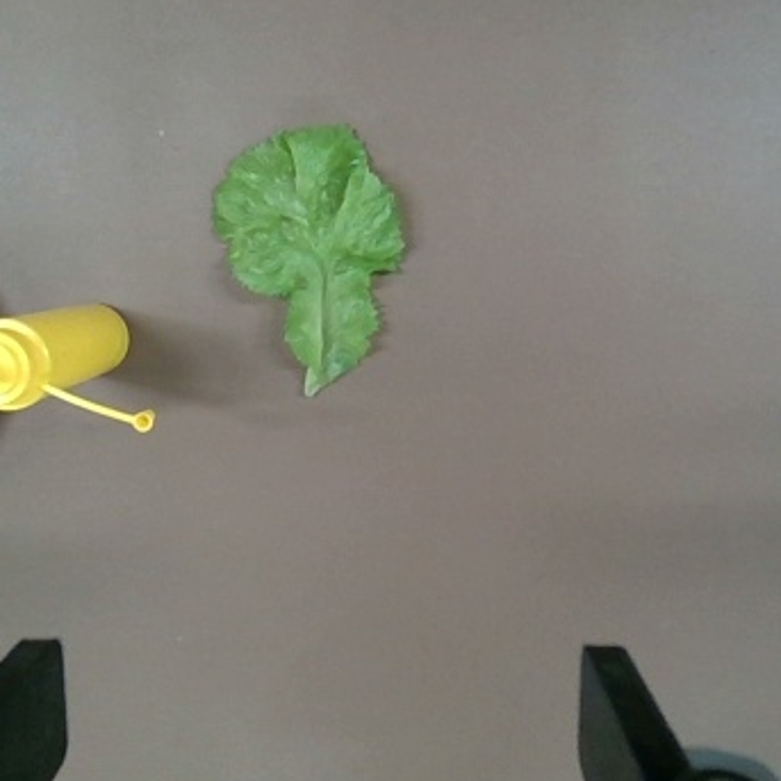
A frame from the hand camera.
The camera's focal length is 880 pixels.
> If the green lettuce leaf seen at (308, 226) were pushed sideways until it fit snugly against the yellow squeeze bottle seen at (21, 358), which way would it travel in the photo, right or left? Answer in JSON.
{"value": "left"}
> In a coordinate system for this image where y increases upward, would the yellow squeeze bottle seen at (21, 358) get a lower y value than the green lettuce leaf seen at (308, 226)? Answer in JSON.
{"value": "yes"}
